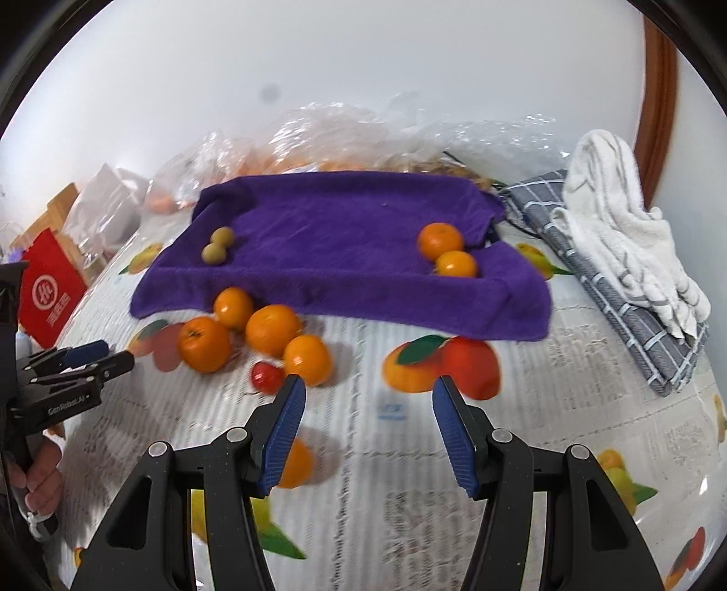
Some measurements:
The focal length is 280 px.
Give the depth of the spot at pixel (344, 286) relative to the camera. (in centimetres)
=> 20.0
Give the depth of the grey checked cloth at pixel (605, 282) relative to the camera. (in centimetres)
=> 19.9
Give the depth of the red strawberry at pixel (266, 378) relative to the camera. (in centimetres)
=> 16.2
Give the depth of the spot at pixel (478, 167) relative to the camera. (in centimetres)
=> 35.7
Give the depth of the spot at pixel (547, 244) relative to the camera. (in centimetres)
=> 28.4
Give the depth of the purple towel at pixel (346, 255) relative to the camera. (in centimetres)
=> 26.3
